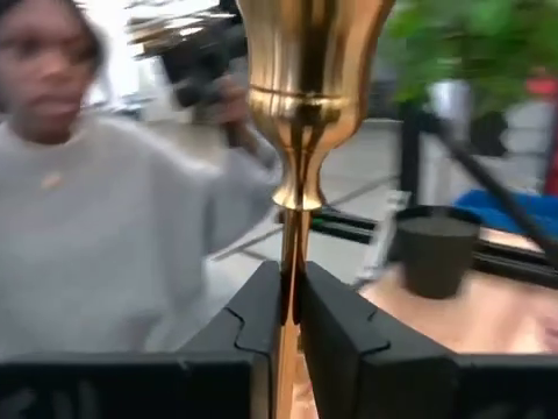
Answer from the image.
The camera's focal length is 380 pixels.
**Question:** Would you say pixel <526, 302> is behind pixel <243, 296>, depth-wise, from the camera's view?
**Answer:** Yes.

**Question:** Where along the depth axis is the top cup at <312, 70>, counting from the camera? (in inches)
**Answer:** 3.2 inches.

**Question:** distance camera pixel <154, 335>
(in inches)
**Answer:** 20.6 inches.

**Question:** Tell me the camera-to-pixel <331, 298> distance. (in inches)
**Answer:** 3.2 inches.

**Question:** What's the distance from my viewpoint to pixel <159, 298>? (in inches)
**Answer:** 20.7 inches.

